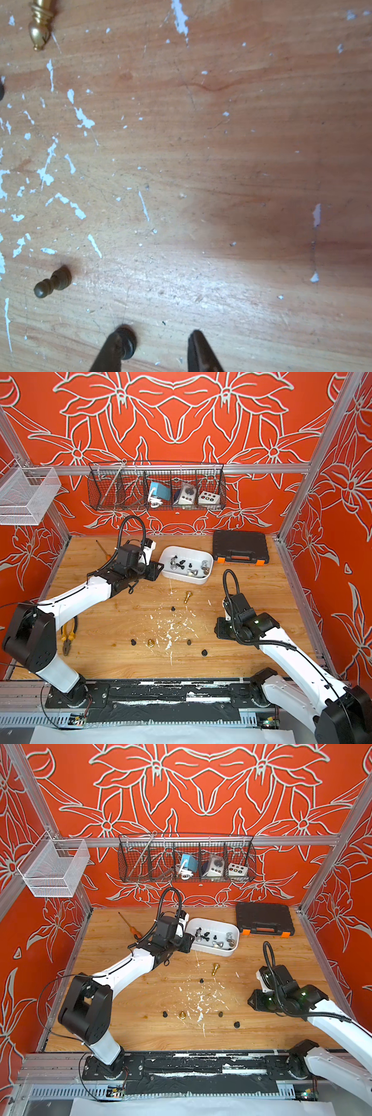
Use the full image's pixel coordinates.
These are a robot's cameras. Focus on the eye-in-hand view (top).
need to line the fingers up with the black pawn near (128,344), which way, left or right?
left
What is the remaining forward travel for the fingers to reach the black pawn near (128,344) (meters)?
about 0.059 m
